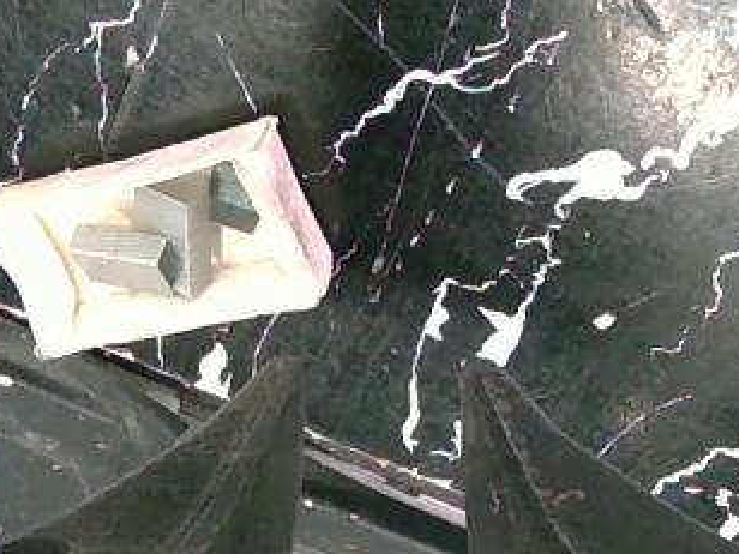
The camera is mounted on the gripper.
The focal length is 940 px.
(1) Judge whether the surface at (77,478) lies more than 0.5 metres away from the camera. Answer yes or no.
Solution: no
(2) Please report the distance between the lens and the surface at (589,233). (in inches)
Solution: about 6.4 inches
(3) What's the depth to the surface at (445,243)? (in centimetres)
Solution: about 16.8 centimetres
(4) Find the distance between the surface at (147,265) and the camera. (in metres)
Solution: about 0.161 metres
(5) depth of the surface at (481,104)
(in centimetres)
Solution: about 15.2 centimetres
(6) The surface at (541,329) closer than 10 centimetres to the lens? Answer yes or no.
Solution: no
